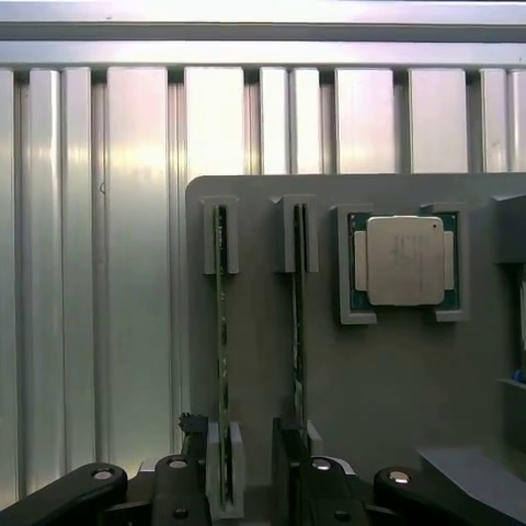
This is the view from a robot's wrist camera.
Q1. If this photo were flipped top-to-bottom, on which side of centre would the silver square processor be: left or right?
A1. Right

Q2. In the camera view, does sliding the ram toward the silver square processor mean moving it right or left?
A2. Right

